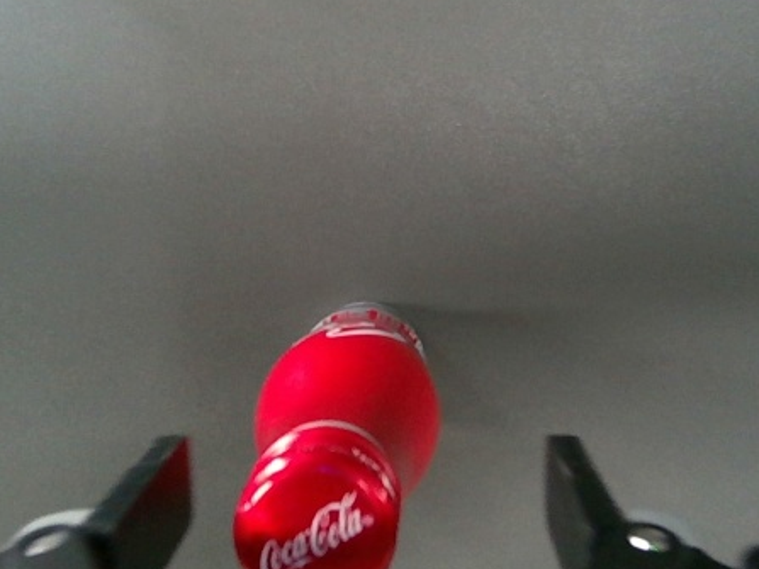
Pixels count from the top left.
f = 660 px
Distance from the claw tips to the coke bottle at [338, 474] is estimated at 4.8 cm.
